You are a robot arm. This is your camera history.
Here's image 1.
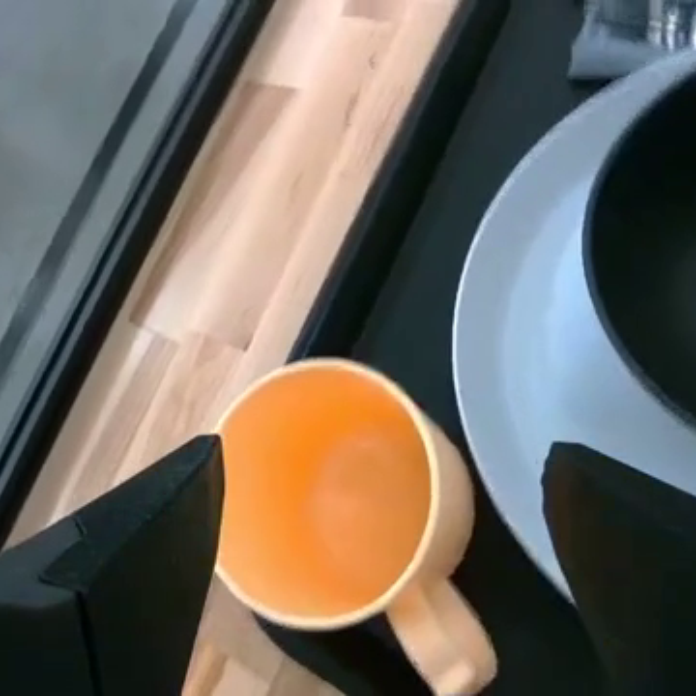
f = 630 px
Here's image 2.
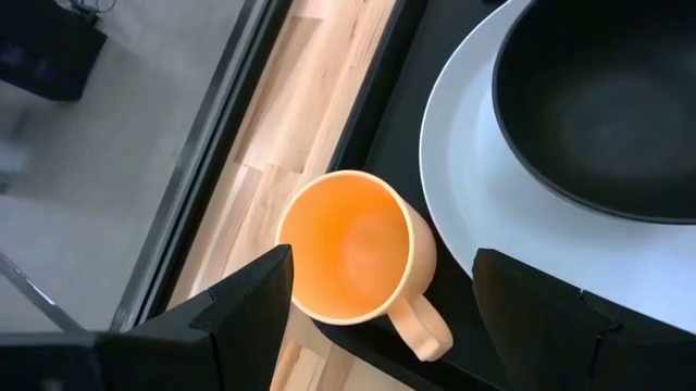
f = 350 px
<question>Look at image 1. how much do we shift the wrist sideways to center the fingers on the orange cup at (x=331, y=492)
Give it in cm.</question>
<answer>0.8 cm to the left.</answer>
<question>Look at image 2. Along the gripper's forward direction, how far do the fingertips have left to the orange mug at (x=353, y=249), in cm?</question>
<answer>Approx. 14.7 cm.</answer>
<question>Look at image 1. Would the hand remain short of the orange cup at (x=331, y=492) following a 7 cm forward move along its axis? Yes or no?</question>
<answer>Yes.</answer>
